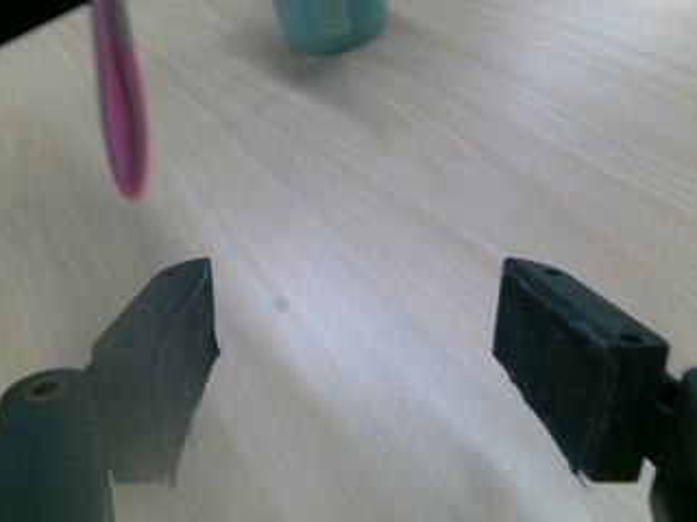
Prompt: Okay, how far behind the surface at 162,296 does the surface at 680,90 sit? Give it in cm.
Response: 14.6 centimetres

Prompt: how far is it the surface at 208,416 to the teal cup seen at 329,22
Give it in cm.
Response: 21.5 centimetres

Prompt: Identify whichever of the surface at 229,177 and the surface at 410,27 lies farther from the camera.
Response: The surface at 410,27

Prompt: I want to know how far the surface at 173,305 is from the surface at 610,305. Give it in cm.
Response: 7.4 centimetres

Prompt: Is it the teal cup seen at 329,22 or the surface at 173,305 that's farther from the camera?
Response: The teal cup seen at 329,22

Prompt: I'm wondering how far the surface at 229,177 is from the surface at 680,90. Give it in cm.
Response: 21.9 centimetres

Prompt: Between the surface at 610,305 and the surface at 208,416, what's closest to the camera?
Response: The surface at 610,305

